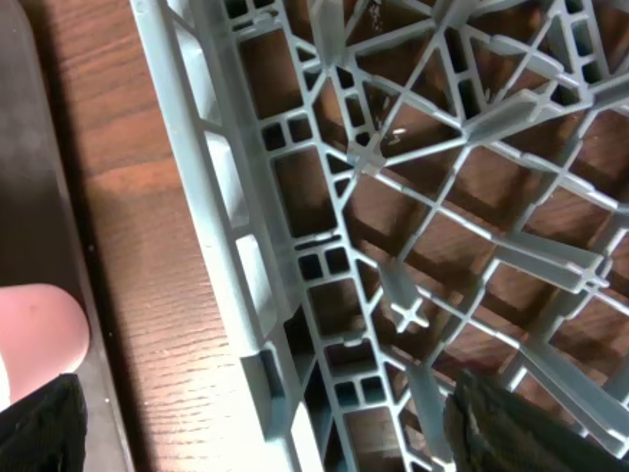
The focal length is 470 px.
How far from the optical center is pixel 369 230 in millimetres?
240

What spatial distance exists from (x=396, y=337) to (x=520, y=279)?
6.6 cm

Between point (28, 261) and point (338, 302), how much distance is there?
187mm

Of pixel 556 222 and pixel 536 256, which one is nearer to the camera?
pixel 536 256

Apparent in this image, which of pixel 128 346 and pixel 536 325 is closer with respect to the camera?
pixel 536 325

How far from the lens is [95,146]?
0.254 metres

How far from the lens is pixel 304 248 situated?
0.233 meters

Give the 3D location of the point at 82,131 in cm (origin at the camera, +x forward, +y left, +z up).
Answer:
(25.4, 13.2, 6.0)

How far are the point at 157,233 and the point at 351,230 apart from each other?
108mm

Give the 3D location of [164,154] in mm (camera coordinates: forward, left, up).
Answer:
(251, 83, 45)

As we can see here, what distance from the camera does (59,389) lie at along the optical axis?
79mm

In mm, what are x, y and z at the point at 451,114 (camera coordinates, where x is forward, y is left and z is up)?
(223, -62, 56)

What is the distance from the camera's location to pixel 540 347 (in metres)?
0.224

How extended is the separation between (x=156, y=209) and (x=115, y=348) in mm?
88

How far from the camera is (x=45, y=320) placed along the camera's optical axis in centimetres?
23.1

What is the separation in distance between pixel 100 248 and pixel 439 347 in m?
0.192

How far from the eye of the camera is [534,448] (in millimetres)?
72

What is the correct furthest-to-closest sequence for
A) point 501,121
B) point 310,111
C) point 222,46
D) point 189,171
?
point 310,111, point 222,46, point 501,121, point 189,171

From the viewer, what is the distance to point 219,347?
0.853 feet

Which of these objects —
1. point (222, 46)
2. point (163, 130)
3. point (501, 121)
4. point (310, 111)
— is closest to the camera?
point (501, 121)

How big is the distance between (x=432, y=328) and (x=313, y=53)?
0.147m

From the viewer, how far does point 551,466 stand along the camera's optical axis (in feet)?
0.224
